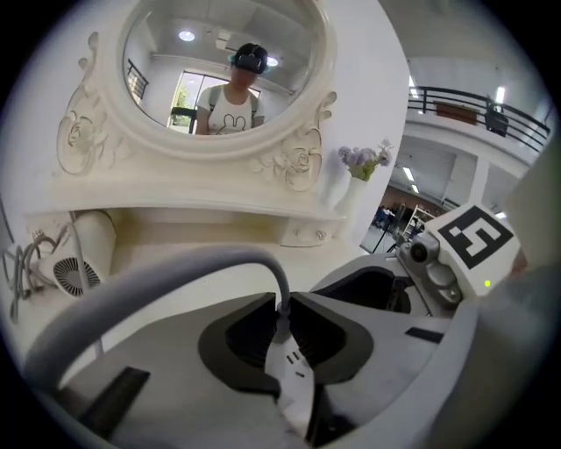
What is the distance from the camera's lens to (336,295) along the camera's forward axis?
0.12 meters

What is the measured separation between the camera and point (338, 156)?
41.0 cm

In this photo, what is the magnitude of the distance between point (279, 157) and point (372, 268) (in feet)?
0.98

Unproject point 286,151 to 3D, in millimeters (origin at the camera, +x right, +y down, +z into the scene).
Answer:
(11, -179, 300)

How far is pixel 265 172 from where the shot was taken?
30.4cm

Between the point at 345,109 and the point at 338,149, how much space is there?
13.8 cm

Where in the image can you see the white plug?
(282, 341)

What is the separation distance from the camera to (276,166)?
12.19 inches

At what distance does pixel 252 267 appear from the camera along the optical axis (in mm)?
209

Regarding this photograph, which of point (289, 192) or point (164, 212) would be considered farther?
point (289, 192)

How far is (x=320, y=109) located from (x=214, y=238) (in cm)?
41.2

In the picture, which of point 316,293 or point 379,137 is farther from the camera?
point 379,137

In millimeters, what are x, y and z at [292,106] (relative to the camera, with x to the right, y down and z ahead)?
(25, -278, 250)

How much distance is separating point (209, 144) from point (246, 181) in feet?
0.37

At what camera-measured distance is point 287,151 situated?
0.985ft

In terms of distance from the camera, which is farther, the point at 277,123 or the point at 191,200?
the point at 277,123

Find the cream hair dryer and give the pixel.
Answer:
(98,240)

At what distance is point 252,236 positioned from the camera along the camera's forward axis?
0.30 metres

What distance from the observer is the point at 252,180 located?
0.30m

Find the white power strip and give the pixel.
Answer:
[296, 386]
